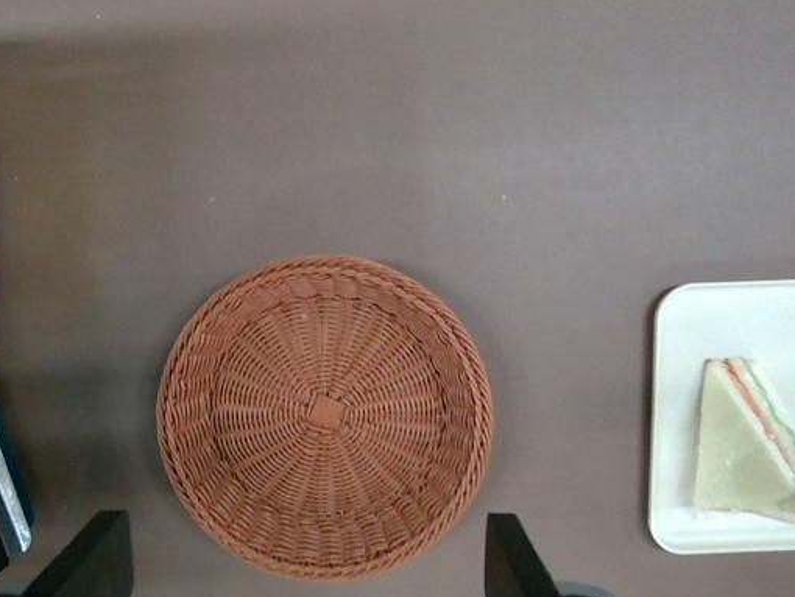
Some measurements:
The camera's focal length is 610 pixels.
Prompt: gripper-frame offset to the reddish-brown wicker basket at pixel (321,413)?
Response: 1.9 cm to the left, 9.4 cm down, 39.2 cm forward

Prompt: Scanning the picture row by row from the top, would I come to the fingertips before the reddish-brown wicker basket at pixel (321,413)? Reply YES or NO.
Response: NO

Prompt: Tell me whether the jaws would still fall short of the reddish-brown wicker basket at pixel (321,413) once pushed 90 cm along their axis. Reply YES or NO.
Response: NO

